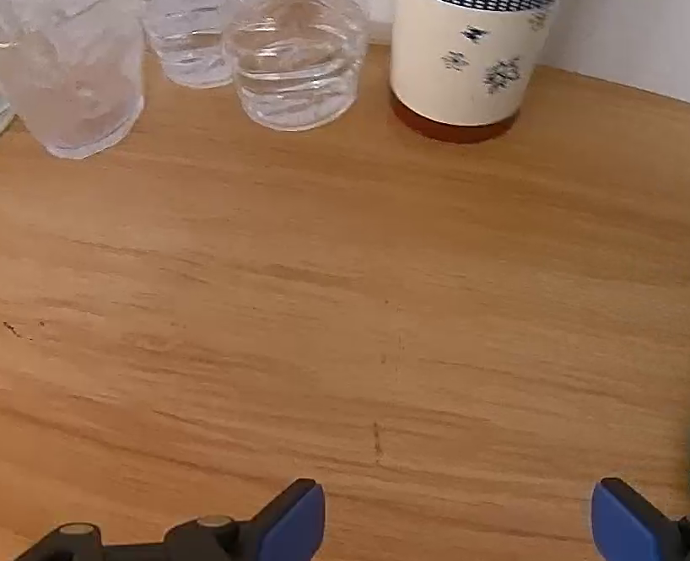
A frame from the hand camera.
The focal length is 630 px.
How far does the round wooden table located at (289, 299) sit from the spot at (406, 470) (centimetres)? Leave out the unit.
8.2
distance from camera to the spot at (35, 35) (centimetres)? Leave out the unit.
23.0
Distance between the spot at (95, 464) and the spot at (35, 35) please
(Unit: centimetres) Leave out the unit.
17.6
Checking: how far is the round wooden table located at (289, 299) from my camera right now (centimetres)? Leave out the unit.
25.0
